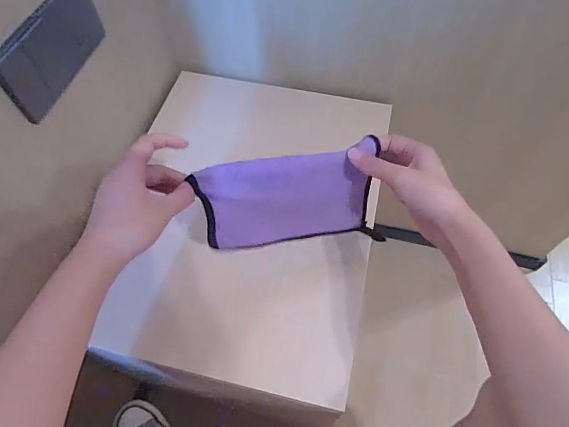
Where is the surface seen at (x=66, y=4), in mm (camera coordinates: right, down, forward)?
(-252, -242, 482)

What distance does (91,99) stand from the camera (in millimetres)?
568

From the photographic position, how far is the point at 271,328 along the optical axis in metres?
0.564

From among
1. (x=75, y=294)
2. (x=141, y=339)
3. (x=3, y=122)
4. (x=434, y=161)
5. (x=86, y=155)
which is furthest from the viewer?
(x=86, y=155)

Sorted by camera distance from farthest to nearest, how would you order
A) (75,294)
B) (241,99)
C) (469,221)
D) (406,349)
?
1. (406,349)
2. (241,99)
3. (469,221)
4. (75,294)

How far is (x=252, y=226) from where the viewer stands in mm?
475

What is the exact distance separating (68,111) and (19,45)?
0.110 metres

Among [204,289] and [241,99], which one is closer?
[204,289]

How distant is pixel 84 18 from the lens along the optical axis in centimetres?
51.5

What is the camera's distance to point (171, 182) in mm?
406

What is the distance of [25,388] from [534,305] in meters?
0.354

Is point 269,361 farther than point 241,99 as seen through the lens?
No

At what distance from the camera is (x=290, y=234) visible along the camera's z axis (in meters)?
0.496

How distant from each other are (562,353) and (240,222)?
314 mm

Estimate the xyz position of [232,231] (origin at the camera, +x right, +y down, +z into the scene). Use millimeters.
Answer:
(-58, 20, 472)

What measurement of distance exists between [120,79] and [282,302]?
0.399m

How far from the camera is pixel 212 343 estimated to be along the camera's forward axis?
554 millimetres

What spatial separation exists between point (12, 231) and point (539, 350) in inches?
21.19

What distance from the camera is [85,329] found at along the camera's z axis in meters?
0.313

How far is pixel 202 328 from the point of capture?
55.9 cm

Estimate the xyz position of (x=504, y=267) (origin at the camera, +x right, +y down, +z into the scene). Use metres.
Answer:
(0.175, 0.043, 0.328)

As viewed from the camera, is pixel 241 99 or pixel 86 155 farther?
pixel 241 99

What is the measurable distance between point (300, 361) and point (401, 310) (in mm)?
584
